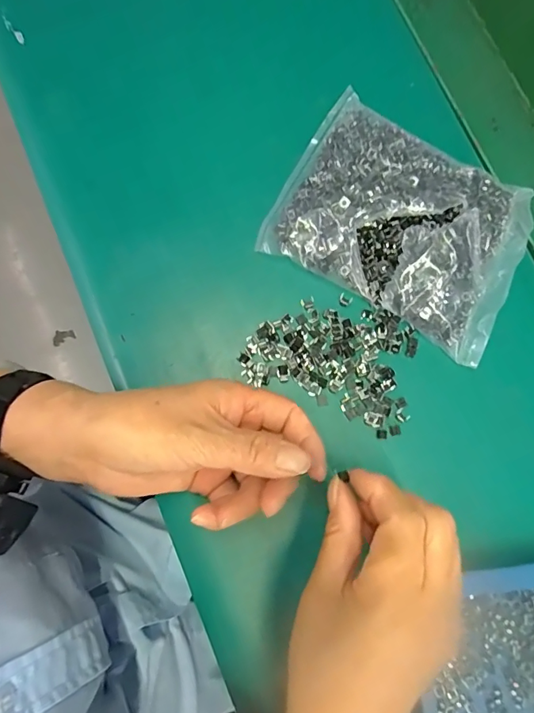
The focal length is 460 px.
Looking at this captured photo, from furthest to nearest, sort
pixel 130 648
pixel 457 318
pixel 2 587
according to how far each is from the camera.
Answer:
pixel 130 648 → pixel 457 318 → pixel 2 587

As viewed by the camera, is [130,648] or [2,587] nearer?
[2,587]

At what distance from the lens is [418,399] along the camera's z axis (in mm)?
333

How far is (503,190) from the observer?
0.310 m

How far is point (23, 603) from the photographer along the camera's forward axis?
0.228 meters

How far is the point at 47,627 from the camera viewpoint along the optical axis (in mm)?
233

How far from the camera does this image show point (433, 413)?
1.093ft

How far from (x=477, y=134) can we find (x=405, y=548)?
0.304m

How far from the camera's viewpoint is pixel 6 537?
23.0 cm

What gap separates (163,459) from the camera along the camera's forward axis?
0.741 ft

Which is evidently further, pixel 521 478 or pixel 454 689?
pixel 521 478

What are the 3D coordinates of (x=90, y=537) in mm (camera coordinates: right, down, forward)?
(-151, 156, 390)

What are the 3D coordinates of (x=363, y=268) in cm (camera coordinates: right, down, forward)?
(6.5, -5.9, 30.8)

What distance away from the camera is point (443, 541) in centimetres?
19.9

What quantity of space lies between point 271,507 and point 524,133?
1.052 feet

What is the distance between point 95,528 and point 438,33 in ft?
1.601

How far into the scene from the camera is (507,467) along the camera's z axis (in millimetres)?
332

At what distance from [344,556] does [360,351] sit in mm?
136

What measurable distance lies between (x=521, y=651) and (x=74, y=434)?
286 mm

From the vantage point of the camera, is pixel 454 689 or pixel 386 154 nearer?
pixel 454 689

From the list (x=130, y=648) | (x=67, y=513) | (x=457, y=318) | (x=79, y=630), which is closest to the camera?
(x=79, y=630)

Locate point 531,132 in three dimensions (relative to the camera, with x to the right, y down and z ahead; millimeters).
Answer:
(194, -164, 336)

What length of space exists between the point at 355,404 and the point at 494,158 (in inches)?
8.32
